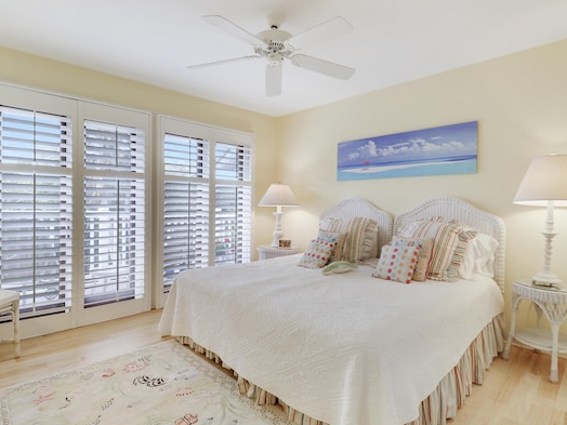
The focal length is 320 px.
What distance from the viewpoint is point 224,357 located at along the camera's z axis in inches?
85.1

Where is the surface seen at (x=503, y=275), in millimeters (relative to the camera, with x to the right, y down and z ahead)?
(1937, 553, 2847)

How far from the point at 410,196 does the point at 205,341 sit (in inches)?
97.9

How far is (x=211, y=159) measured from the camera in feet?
13.4

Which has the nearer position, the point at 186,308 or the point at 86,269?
the point at 186,308

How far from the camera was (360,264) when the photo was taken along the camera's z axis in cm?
323

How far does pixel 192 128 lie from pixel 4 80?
1.72 metres

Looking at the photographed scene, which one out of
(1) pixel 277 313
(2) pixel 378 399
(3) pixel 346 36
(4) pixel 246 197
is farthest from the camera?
(4) pixel 246 197

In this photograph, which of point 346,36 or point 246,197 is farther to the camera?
point 246,197

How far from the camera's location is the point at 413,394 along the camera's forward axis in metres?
1.46

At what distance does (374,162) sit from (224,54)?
198cm

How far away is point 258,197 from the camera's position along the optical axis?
4.71 m

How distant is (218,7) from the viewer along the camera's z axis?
2.21 metres

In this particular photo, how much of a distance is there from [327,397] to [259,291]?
828 millimetres

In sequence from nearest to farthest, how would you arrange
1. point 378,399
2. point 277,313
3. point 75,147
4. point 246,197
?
1. point 378,399
2. point 277,313
3. point 75,147
4. point 246,197

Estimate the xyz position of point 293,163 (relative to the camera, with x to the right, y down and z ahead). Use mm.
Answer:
(148, -709, 4714)

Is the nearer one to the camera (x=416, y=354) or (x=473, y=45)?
(x=416, y=354)

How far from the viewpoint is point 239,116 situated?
14.7ft

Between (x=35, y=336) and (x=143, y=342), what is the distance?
101 centimetres

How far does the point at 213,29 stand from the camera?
2.47 meters

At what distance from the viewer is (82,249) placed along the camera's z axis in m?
3.14

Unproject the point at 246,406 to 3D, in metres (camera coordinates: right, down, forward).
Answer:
(-0.23, 1.18, 1.96)

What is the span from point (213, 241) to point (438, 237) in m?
2.60
